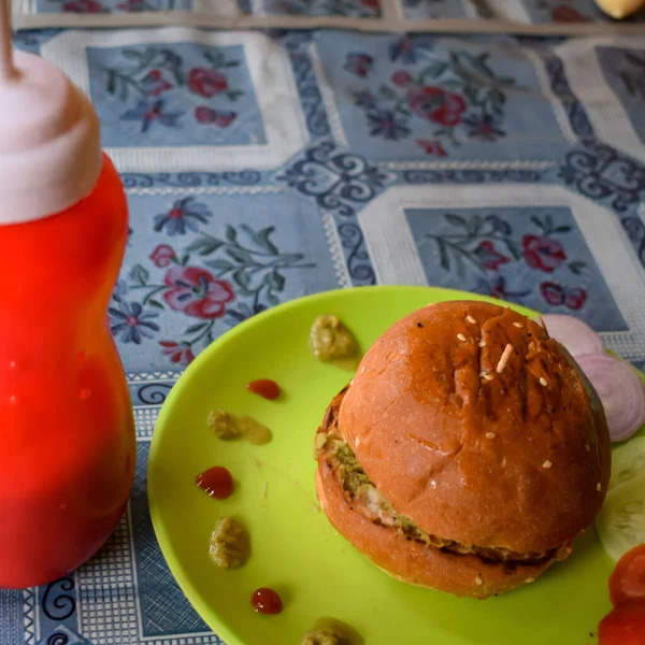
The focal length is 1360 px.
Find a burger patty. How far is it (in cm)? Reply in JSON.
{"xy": [401, 522], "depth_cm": 44.2}
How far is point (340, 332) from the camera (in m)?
0.52
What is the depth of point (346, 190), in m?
0.65
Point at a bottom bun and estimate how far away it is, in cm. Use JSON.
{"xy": [417, 554], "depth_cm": 43.6}
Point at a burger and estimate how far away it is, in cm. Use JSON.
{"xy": [463, 452], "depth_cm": 42.3}
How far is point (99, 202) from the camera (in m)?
0.38
